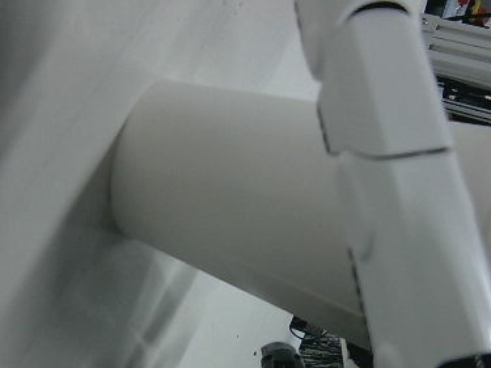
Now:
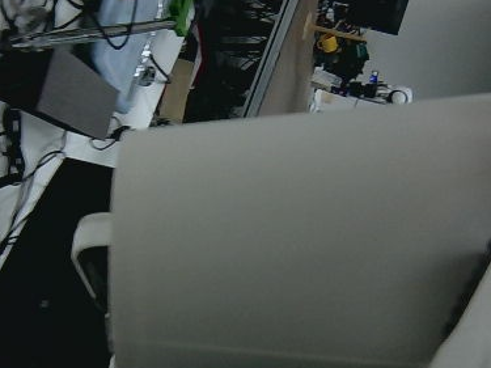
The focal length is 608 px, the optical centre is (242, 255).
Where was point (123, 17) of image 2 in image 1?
hidden
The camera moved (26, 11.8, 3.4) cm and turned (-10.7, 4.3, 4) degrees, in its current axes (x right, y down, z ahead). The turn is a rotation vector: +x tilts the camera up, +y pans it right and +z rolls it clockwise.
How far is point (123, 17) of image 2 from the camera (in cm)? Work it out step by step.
Match in image 1: hidden, so can't triangulate
Estimated depth ≈ 89.9 cm
